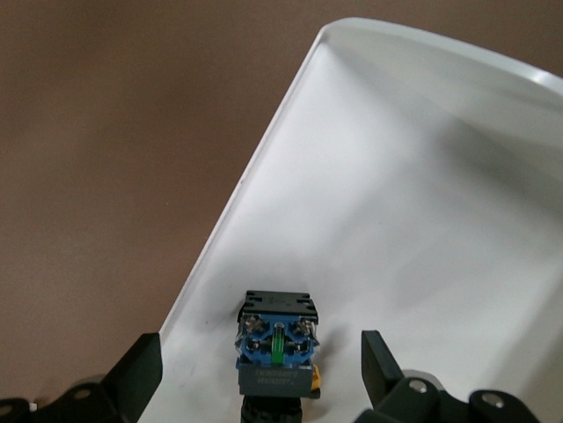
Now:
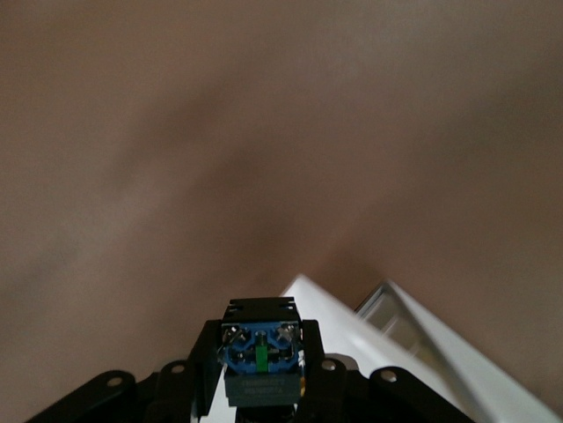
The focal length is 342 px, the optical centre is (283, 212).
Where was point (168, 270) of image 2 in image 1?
[129, 210]
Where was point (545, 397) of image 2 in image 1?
out of view
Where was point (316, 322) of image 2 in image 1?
on the gripper
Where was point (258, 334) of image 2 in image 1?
moved
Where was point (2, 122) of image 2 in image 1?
out of view
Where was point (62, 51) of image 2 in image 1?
out of view
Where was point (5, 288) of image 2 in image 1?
out of view
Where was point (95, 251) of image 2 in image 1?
[24, 198]
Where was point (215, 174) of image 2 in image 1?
[175, 64]
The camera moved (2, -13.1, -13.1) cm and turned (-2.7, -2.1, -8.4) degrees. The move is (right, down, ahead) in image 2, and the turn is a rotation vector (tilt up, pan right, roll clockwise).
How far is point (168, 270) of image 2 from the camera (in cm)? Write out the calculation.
In image 1: (129, 210)
Lens distortion: small
Corrected for the turn = (129, 210) rotated by (2.7, 2.1, 8.4) degrees = (146, 173)
Disparity in y = 173 - 270 = -97 px
Pixels from centre = 173 - 212 = -39 px
Depth = (focal length × move down - pixels from centre × move ahead) / disparity = (342 × (-13.1) - (-39) × (-13.1)) / (-97) = (-4480.2 - 510.9) / (-97) = -4991.1 / (-97) = 51.5 cm
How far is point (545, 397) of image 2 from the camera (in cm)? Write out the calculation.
In image 1: out of view, so can't triangulate
Depth ≈ 55.2 cm
